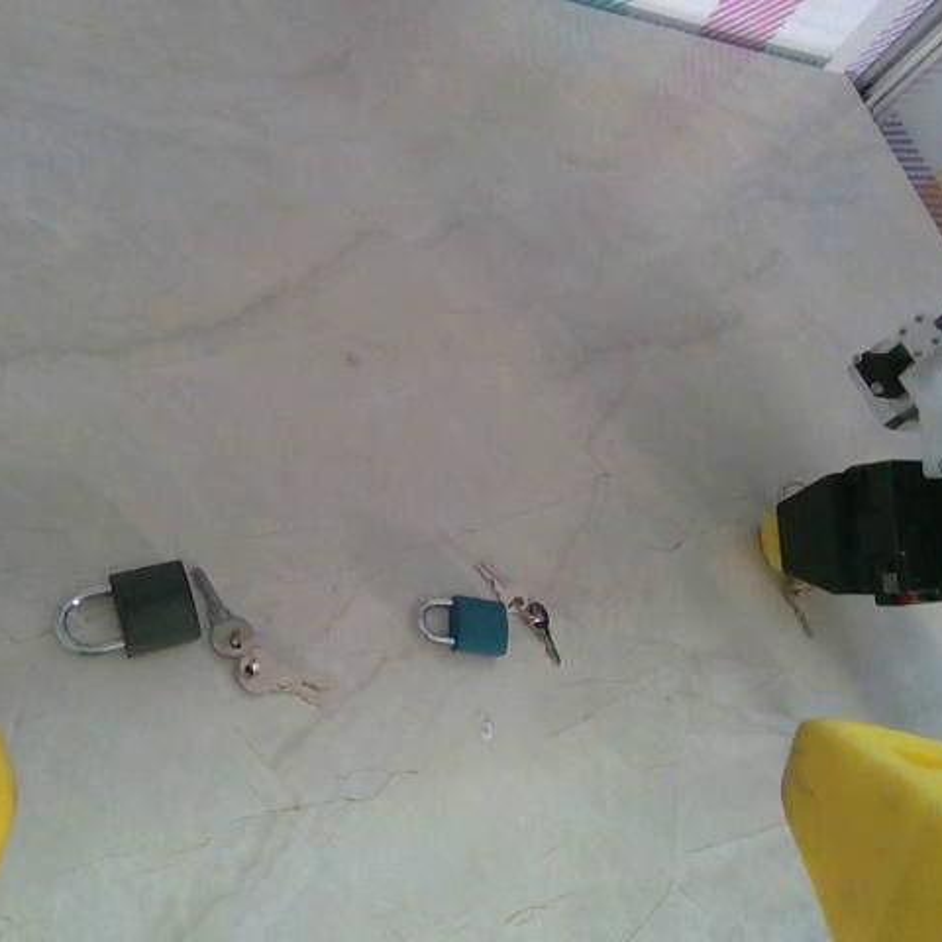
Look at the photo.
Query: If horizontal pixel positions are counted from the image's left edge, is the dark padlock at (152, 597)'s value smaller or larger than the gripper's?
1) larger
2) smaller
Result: 2
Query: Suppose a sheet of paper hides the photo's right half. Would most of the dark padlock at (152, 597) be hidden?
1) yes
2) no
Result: 2
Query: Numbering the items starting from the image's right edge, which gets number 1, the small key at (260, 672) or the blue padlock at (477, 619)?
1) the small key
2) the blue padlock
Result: 2
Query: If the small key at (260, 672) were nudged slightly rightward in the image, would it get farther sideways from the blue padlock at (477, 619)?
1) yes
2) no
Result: 2
